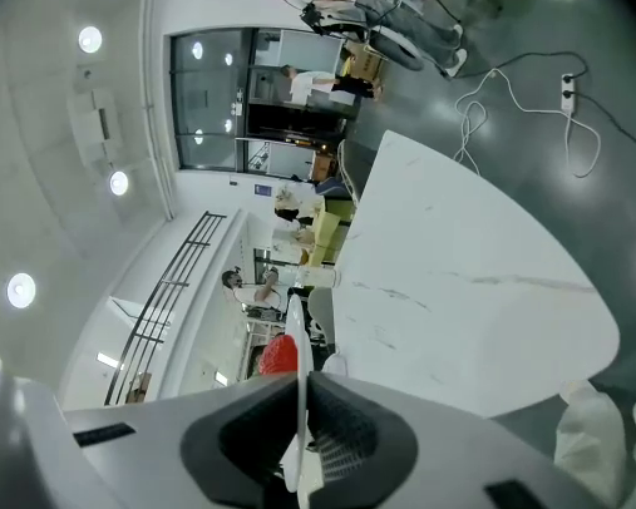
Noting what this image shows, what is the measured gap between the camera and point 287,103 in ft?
12.952

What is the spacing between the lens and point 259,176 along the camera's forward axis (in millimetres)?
4892

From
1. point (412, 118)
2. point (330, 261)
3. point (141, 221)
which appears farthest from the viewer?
point (141, 221)

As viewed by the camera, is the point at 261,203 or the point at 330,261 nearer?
the point at 330,261

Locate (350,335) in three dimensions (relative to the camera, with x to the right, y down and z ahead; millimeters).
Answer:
(115, 275, 613)

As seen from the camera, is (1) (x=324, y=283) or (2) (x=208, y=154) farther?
(2) (x=208, y=154)

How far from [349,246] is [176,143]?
6.168 m

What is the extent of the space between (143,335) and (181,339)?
2.837 ft

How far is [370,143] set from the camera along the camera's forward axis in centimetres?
301.4

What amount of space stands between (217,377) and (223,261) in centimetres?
296.9

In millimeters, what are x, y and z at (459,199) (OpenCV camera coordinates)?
(226, -92, 268)

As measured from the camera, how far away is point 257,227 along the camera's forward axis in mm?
5898

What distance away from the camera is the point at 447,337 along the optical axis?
240 millimetres

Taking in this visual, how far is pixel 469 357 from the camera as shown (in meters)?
0.191

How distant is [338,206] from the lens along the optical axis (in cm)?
221.7

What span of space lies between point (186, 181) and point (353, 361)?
6.274m

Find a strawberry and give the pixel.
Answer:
[277, 356]

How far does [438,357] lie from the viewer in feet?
0.799
